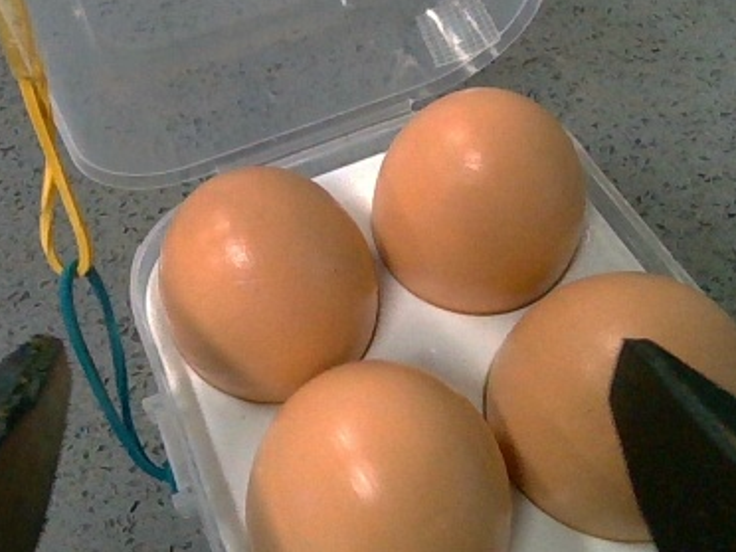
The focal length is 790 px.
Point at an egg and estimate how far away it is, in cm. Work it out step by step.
Location: (378, 501)
Edges: (246, 504), (513, 504)
Span in the image = 513 − 246 = 267 px
True span ≈ 4.0 cm
Distance = focal length × true span / span in the image = 790 × 4.0 / 267 = 11.8 cm
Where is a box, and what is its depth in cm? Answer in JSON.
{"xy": [430, 331], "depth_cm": 15.2}
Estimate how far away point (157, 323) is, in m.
0.155
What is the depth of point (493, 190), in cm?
14.2
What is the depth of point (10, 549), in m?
0.083
